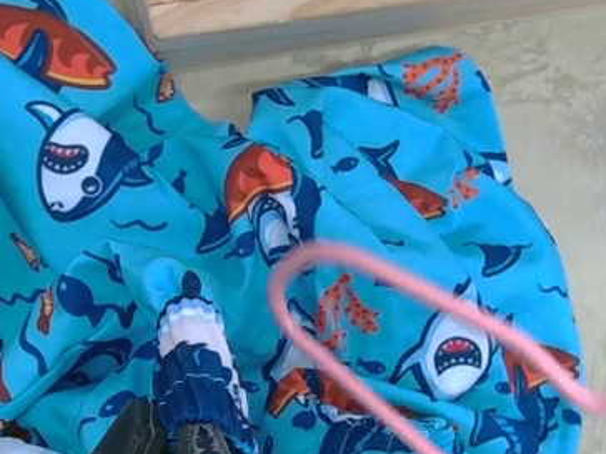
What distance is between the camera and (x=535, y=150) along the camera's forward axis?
461mm

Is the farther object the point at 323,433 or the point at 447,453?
the point at 447,453

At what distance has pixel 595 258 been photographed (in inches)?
18.35

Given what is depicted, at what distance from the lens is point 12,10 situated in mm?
331

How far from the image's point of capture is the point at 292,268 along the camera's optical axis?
310mm

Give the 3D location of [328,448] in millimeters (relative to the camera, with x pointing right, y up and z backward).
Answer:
(11, -100, -319)

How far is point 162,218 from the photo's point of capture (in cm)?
32.7

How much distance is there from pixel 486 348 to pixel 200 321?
259 millimetres

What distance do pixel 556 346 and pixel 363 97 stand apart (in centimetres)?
16.9

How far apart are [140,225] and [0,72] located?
0.093 meters

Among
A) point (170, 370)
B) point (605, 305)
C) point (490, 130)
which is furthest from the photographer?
point (605, 305)

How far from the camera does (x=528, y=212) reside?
0.412 meters

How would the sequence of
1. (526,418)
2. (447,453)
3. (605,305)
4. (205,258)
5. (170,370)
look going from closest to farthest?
(170,370)
(205,258)
(447,453)
(526,418)
(605,305)

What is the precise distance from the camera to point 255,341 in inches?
12.72

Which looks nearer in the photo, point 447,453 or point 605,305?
point 447,453

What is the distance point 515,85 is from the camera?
462 mm

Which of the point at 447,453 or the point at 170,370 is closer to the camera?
the point at 170,370

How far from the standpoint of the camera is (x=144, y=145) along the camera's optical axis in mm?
342

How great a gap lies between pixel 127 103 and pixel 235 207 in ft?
0.267

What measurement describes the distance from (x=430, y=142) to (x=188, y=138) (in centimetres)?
14.0

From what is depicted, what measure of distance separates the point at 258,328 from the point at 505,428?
144 mm

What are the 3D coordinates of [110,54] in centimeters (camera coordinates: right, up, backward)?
(-9.0, 8.0, -33.1)

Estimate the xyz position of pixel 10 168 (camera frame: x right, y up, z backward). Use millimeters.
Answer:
(-133, 27, -313)
